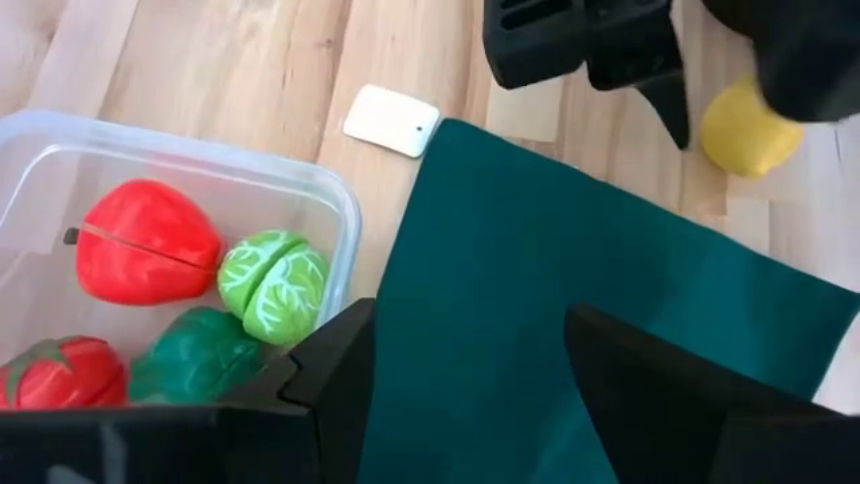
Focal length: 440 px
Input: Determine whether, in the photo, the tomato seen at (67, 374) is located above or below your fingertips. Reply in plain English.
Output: The tomato seen at (67, 374) appears below the fingertips in the photo.
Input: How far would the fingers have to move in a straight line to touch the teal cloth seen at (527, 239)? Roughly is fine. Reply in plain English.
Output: Straight-line range from the fingertips to the teal cloth seen at (527, 239): 0.14 m.
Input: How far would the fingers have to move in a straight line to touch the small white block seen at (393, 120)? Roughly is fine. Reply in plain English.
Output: Straight-line range from the fingertips to the small white block seen at (393, 120): 0.18 m.
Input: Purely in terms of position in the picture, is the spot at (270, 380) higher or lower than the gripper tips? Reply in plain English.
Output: The spot at (270, 380) is lower in the picture.
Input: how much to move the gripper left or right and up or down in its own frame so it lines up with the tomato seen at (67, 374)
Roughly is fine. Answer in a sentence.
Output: To line the gripper up with the tomato seen at (67, 374) in its own frame, it should move 0.16 m left and 0.06 m down.
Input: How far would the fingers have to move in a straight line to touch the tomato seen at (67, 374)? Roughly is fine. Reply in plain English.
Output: Straight-line range from the fingertips to the tomato seen at (67, 374): 0.18 m.
